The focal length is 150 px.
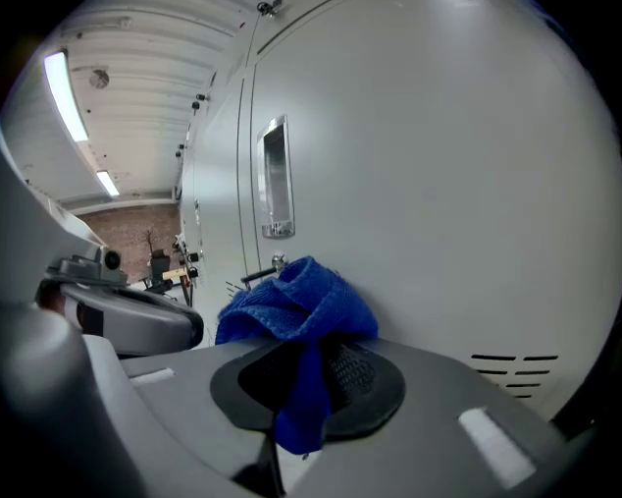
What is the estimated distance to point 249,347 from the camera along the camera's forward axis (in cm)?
6.7

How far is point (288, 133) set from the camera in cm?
10.1

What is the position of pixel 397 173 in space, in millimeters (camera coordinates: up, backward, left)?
(37, -63, -43)

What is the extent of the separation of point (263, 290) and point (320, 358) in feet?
0.21

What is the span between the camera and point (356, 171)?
0.247ft

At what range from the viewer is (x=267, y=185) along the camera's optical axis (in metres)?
0.12

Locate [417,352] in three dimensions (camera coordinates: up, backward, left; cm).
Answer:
(-4.9, -5.3, -5.1)

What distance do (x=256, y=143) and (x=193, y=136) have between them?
480 mm

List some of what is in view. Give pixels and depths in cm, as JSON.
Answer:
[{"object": "cloth", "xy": [296, 304], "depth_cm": 9.1}]

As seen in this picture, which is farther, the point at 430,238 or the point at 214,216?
the point at 214,216

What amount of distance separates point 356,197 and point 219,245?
0.735ft

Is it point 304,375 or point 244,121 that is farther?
point 244,121

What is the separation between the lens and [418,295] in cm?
6.4

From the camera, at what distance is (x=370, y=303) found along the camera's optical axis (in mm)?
81

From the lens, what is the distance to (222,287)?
241 mm

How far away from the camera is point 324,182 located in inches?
3.51

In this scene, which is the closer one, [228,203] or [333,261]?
[333,261]

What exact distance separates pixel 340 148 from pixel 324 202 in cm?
3.5
